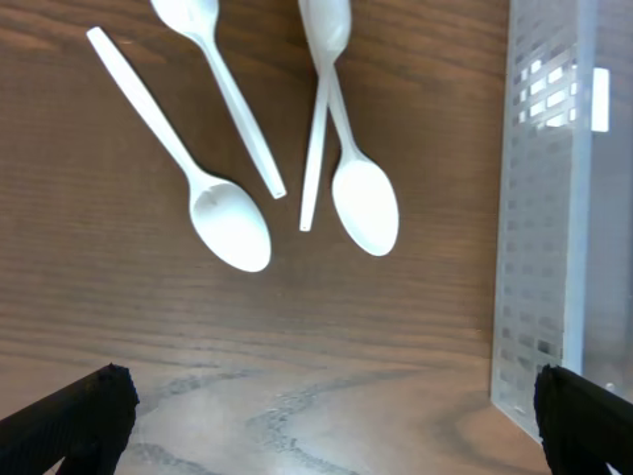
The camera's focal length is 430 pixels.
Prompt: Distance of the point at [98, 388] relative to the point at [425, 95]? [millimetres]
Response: 256 mm

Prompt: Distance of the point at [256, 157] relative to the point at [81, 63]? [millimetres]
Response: 113 mm

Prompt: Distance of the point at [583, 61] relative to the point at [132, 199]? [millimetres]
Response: 249 mm

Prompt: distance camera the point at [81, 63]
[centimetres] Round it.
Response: 25 cm

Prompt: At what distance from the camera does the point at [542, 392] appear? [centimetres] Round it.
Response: 9 cm

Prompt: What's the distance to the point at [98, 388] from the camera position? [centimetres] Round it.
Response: 8 cm

